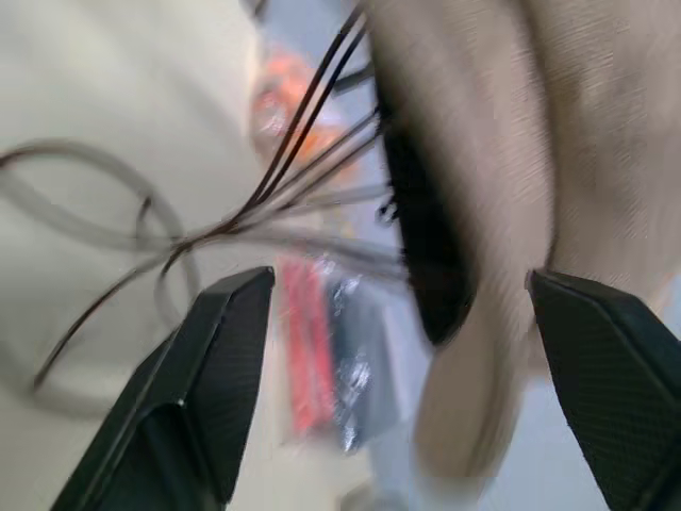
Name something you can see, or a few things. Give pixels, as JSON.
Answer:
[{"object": "cap", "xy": [511, 138]}]

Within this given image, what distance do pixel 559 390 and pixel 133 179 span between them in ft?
1.02

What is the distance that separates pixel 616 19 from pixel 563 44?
0.44 inches

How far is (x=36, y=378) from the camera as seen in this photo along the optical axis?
0.653 feet

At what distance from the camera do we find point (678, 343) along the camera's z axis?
6.8 cm

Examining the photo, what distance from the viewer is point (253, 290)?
8.7 cm

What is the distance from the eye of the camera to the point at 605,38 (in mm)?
85

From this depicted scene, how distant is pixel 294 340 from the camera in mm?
414

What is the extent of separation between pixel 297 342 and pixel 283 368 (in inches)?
1.33

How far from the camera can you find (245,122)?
1.593 feet

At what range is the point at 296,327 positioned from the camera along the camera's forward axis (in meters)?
0.42

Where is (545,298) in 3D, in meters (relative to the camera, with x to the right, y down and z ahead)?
(0.047, 0.010, 0.093)

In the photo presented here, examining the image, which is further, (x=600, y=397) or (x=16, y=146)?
(x=16, y=146)

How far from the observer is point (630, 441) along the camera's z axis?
6.6 cm

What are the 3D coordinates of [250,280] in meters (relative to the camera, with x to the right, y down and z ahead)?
(-0.018, 0.005, 0.087)

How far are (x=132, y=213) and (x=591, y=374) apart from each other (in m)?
0.30

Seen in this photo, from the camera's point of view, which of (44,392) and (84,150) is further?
(84,150)

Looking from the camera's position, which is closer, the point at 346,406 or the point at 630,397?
the point at 630,397
